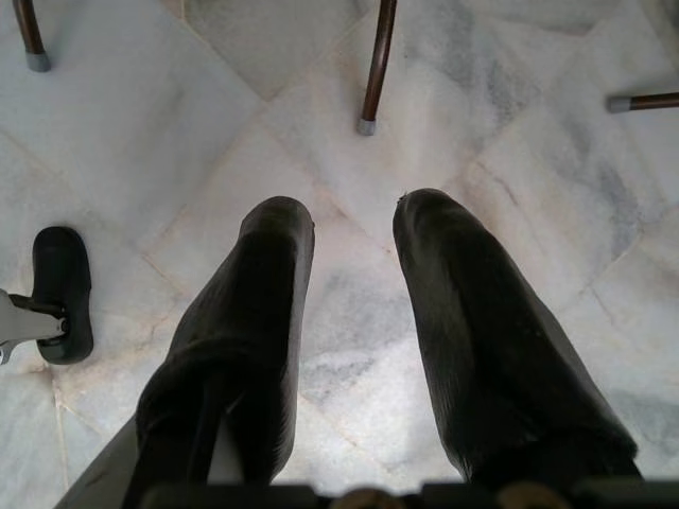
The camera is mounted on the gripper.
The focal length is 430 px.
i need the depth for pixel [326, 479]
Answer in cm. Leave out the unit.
67.4
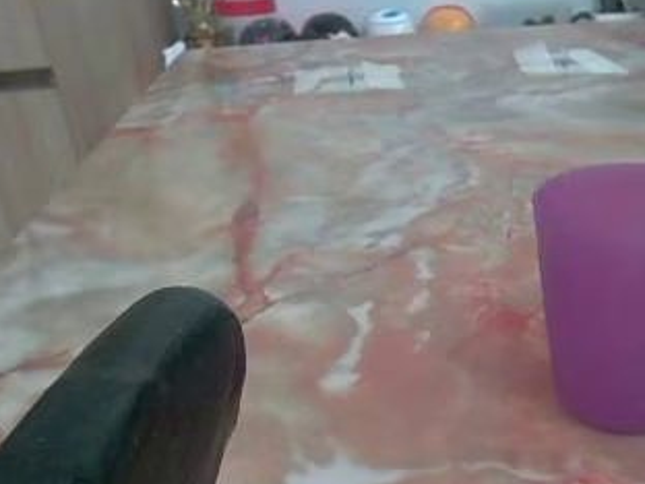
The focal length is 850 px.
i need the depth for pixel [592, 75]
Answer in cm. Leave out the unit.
75.6
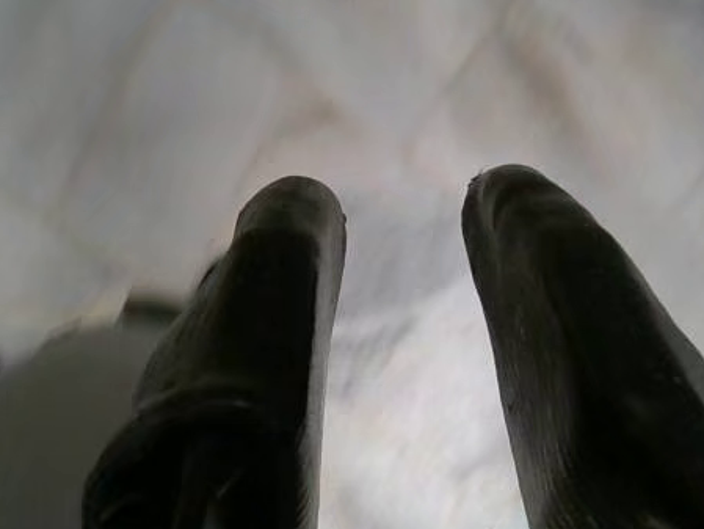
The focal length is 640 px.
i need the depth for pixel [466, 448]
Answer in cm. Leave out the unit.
68.0
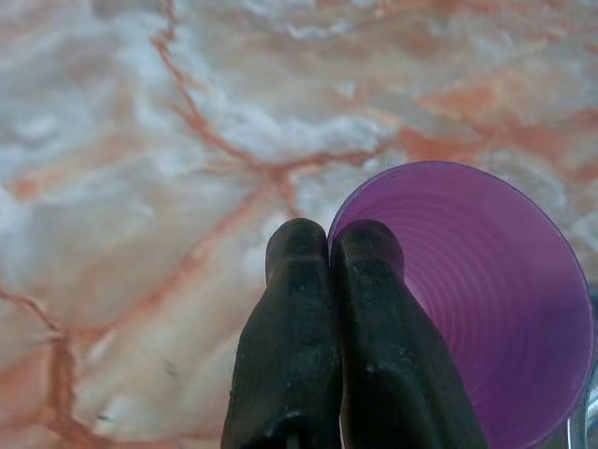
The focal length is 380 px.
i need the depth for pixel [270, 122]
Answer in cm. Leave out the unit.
28.3
